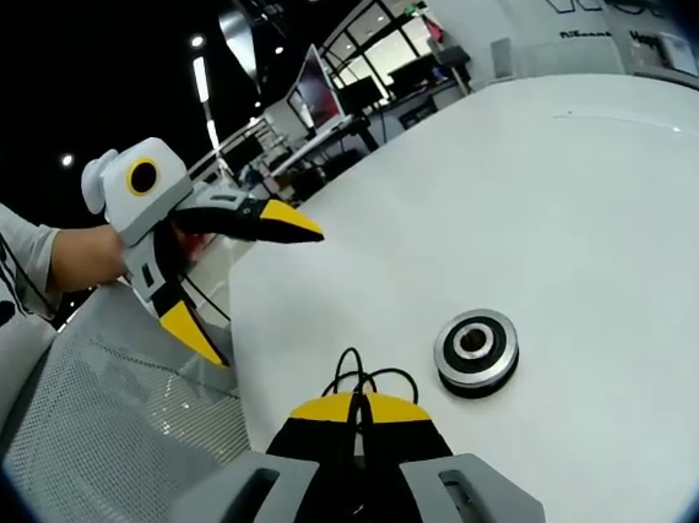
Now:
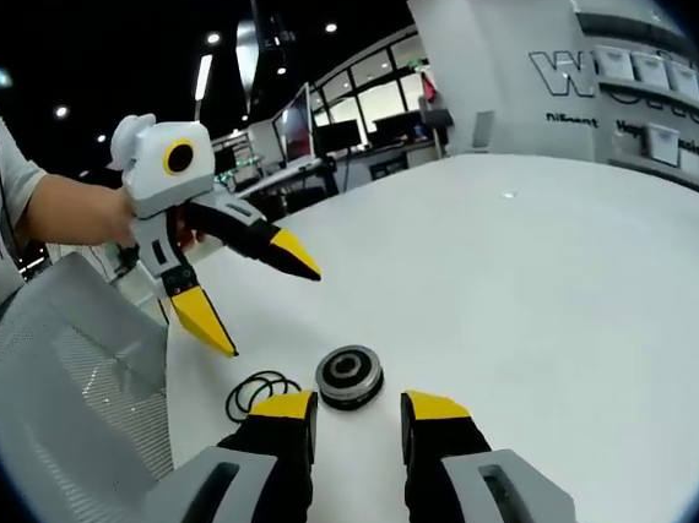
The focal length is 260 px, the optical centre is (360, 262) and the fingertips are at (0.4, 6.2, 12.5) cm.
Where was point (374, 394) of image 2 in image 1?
[510, 374]
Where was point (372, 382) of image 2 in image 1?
[509, 359]
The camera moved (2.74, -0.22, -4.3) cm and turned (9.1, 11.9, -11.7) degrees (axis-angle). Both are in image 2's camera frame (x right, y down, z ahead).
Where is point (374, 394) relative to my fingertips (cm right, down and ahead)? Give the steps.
In image 1: (510, 374)
Lens distortion: too large to triangulate
Depth: about 14.1 cm
Right of the camera: about 0.9 cm
Down from the camera: about 7.9 cm
Offset = (right, down, depth) - fingertips = (0.9, 7.9, 14.1) - (0.4, 6.2, 12.5) = (0.5, 1.7, 1.6) cm
Between the fingers? no
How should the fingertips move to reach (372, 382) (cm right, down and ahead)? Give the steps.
In image 1: (509, 359)
Lens distortion: too large to triangulate
Depth: about 13.9 cm
Right of the camera: about 0.7 cm
Down from the camera: about 7.0 cm
Offset = (right, down, depth) - fingertips = (0.7, 7.0, 13.9) - (0.4, 6.2, 12.5) = (0.3, 0.8, 1.4) cm
Between the fingers? maybe
